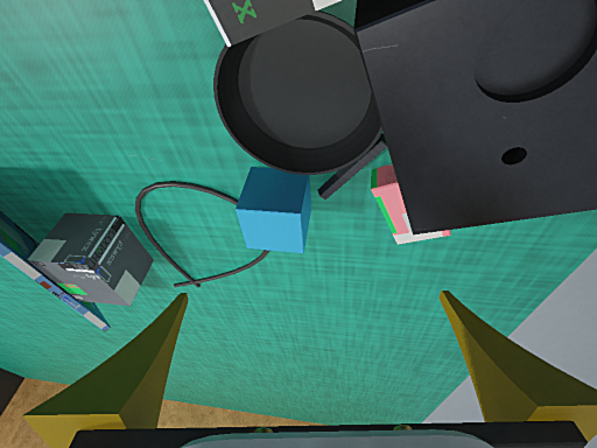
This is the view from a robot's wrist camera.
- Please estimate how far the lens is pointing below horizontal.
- 39°
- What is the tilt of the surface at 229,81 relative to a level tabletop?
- 61°
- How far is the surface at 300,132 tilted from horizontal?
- 0°
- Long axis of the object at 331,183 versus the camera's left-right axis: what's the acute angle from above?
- 57°
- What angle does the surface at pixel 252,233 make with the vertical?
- 90°
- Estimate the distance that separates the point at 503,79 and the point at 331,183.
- 5in
